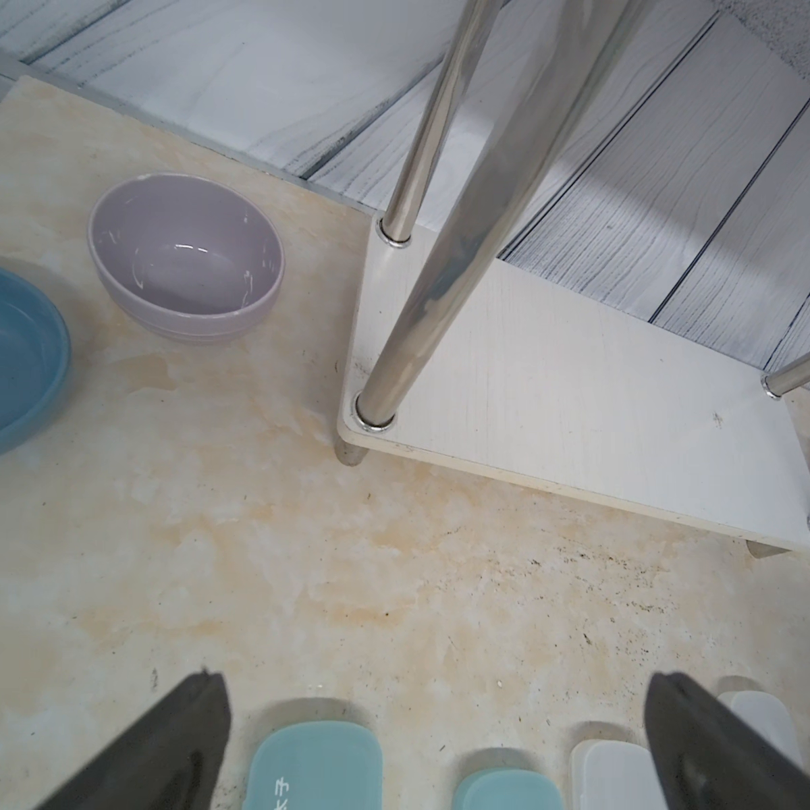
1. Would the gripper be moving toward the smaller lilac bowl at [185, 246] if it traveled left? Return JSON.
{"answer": true}
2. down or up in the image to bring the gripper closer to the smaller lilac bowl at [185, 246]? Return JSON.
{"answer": "up"}
